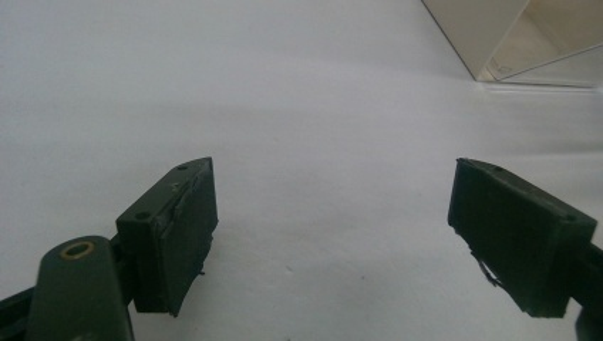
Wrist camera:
* **the point at [485, 182] or the point at [408, 291] in front:** the point at [485, 182]
* **the point at [275, 209] camera depth:** 0.125 m
* **the point at [144, 290] z distance from camera:** 0.062 m
* **3D distance between the point at [386, 51] and the point at [414, 294]:** 0.158 m
* **the point at [386, 51] depth value:** 0.210 m
